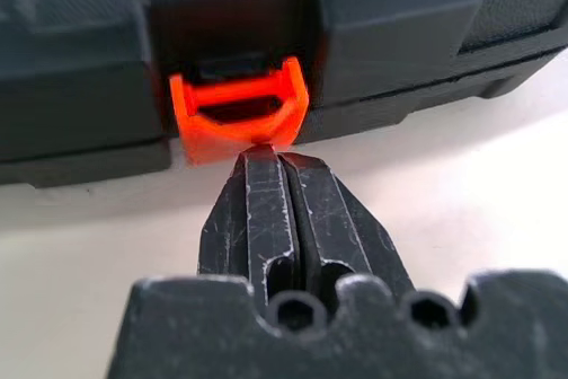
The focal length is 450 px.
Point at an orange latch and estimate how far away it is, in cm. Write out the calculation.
Pixel: (212, 139)
Edge pixels: (177, 121), (308, 95)
Size in pixels = √((308 - 177)² + (121 - 95)²) = 134 px
Real size ≈ 2.8 cm
Depth = focal length · real size / size in pixels = 450 · 2.8 / 134 = 9.4 cm
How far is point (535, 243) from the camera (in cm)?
12.7
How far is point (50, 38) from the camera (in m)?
0.08
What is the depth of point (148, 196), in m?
0.13
